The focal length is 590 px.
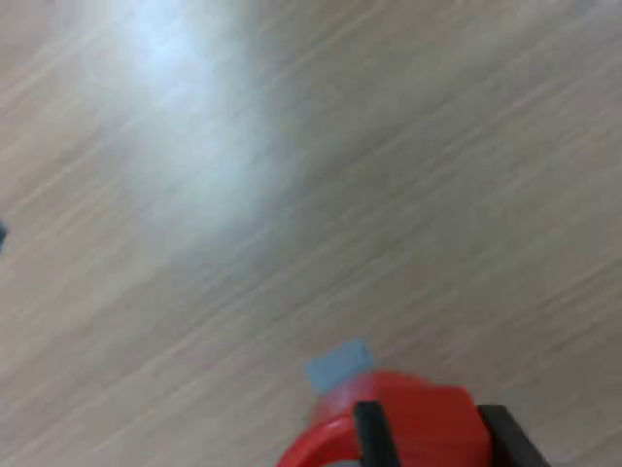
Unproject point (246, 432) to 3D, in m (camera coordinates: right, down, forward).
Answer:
(-0.033, 0.101, 0.306)

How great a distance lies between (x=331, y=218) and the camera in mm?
292

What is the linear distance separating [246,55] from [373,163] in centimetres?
8.1

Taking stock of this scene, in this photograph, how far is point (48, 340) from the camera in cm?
31.4

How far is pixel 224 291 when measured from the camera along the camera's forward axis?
0.988ft

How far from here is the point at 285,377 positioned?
30.1 cm

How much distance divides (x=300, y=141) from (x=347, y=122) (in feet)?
0.080

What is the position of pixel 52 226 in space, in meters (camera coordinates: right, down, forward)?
(-0.133, -0.005, 0.309)

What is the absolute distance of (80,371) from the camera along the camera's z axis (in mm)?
313

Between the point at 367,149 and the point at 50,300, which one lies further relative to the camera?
the point at 50,300

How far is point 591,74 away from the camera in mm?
272

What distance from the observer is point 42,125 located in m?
0.305

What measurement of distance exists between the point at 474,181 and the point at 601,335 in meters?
0.093

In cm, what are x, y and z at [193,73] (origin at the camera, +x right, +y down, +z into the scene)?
(-5.7, -8.0, 29.3)

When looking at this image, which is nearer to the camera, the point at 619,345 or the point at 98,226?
the point at 619,345

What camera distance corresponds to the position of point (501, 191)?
0.281m

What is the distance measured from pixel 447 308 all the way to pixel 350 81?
0.119 metres

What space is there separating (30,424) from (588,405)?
283mm

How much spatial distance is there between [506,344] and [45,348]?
0.771 ft

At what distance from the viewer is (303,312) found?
0.297 meters
